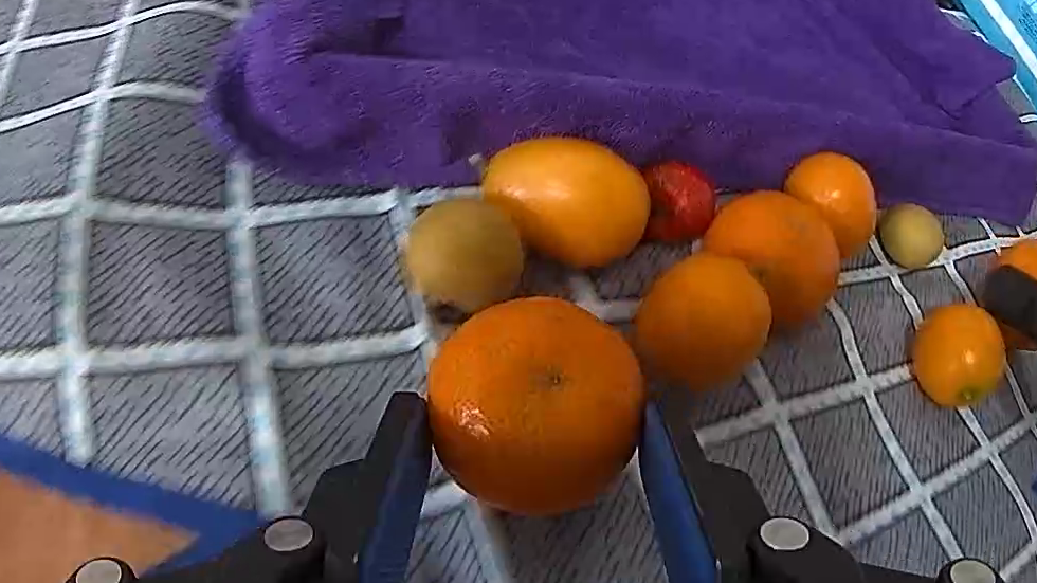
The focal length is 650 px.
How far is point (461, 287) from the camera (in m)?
0.142
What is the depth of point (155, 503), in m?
0.104
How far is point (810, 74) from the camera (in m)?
0.259
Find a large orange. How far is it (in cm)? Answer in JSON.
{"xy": [535, 406], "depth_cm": 10.6}
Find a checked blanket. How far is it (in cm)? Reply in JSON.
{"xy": [70, 168], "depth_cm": 13.3}
